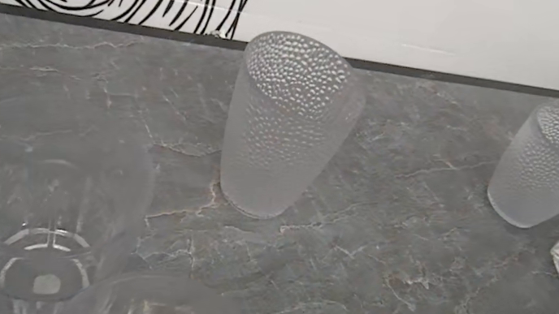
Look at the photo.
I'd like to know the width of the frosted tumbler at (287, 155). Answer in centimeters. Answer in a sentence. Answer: The frosted tumbler at (287, 155) is approximately 6.8 cm in width.
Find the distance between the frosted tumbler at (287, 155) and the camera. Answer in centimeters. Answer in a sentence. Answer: The distance from the camera to the frosted tumbler at (287, 155) is 31.7 cm.
